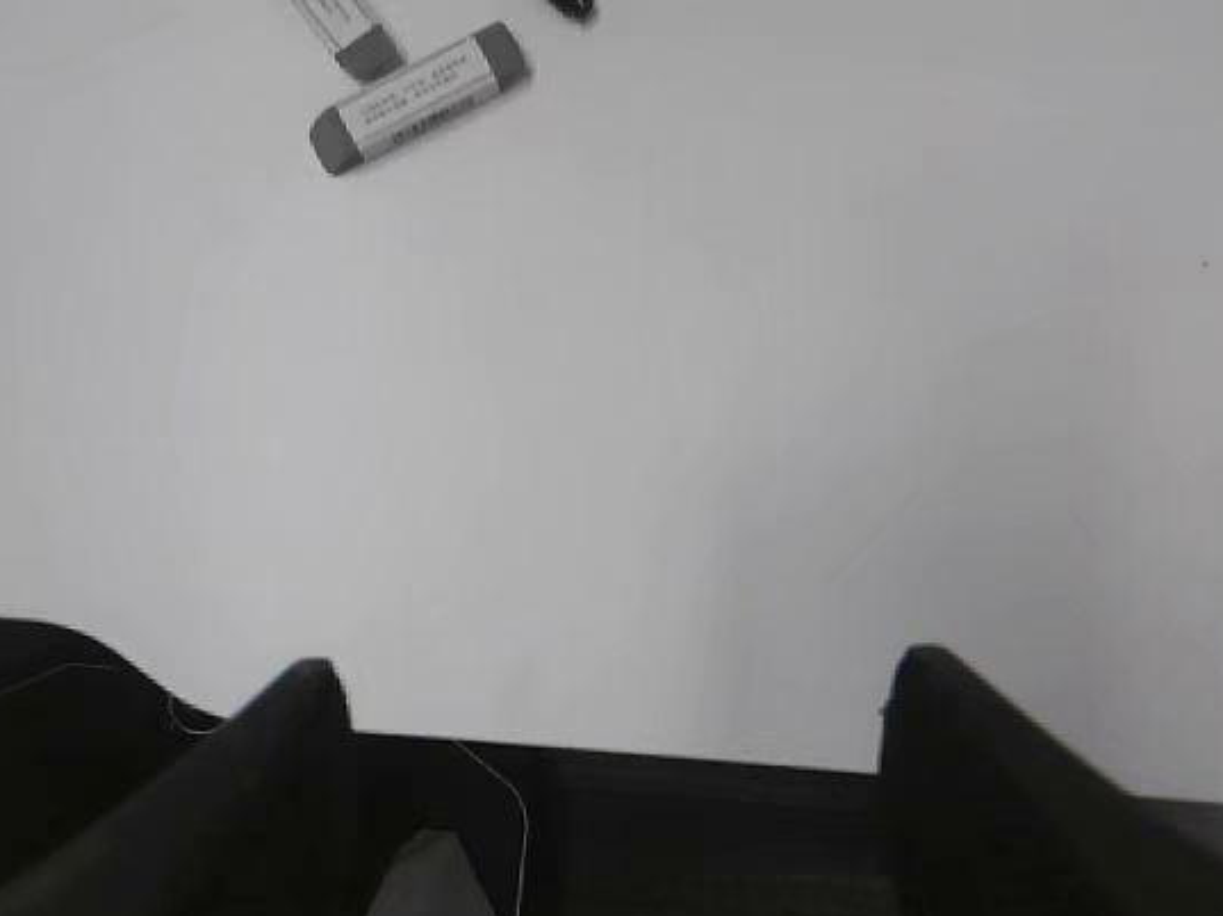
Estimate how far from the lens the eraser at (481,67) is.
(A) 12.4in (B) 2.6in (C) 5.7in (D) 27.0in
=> (A)
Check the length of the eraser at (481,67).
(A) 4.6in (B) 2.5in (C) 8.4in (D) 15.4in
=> (B)
